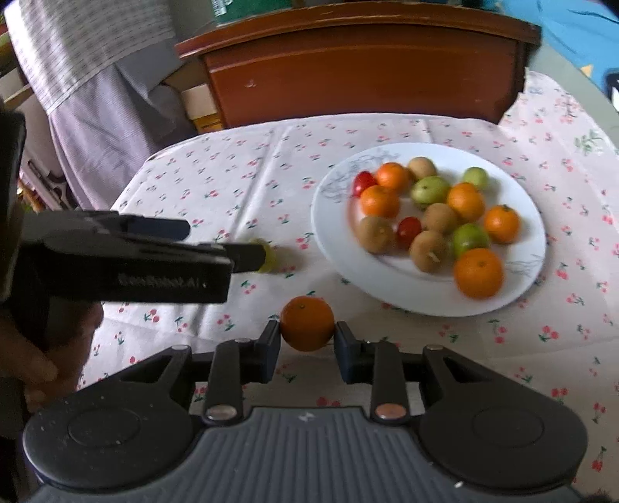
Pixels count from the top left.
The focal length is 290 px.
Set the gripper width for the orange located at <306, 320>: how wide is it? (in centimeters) roughly 2.5 centimeters
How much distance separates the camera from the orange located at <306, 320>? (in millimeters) roughly 127 millimeters
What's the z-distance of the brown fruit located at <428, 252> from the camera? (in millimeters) roughly 179 millimeters
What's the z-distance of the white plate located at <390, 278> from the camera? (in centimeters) roughly 18.9 centimeters
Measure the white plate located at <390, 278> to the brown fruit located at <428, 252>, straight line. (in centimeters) roughly 3.2 centimeters
